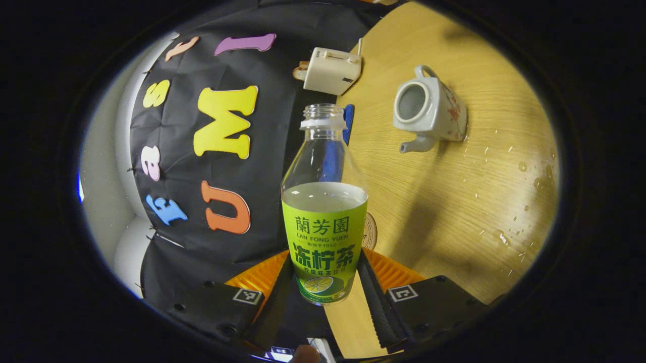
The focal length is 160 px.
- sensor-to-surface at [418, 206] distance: 181 mm
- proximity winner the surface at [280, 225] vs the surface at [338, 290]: The surface at [338, 290]
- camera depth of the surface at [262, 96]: 480 mm
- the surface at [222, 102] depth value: 457 mm
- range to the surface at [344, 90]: 420 mm
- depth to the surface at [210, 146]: 508 mm
